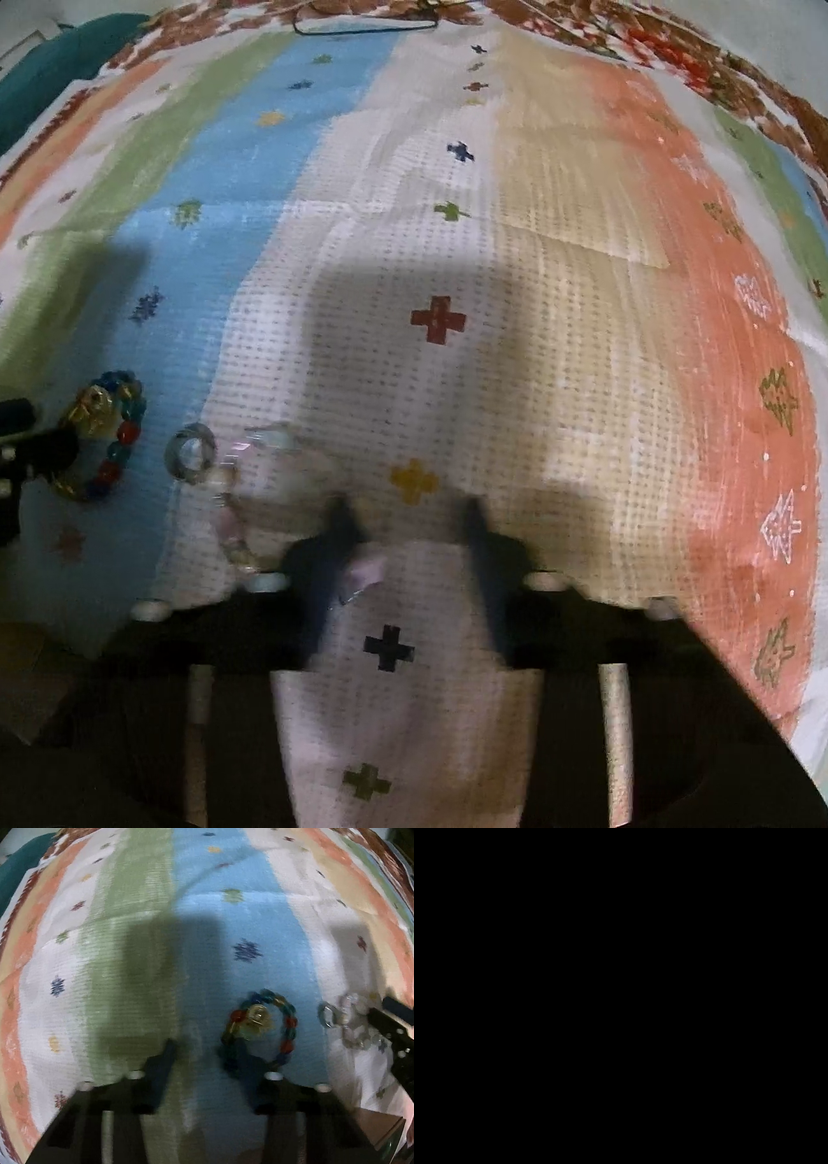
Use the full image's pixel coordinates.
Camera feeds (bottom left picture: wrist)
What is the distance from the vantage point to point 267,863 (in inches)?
6.19

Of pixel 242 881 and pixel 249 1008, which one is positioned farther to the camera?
pixel 242 881

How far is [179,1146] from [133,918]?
0.662 feet

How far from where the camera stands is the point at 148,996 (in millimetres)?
125

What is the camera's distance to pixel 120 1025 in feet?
0.388

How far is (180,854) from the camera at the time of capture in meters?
0.168

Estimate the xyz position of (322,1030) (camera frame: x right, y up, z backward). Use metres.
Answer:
(0.094, -0.027, -0.116)

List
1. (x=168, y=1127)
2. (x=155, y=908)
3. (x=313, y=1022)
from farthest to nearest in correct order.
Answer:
1. (x=155, y=908)
2. (x=313, y=1022)
3. (x=168, y=1127)

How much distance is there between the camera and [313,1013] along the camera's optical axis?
11.9 centimetres

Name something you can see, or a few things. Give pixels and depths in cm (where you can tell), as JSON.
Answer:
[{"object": "striped cloth", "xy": [134, 900], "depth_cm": 14.9}, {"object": "silver ring", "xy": [327, 1014]}, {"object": "multicoloured bead bracelet", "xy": [260, 1024]}, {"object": "teal fabric", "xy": [7, 889]}]

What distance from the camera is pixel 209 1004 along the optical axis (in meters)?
0.124

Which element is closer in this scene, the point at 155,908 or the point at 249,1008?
the point at 249,1008

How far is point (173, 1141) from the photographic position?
9.3 centimetres

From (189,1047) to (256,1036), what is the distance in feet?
0.157

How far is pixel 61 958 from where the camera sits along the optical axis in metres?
0.133

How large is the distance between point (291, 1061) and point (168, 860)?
25.2 cm

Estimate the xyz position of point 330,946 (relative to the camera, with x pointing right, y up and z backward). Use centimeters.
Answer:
(11.8, 4.9, -13.1)
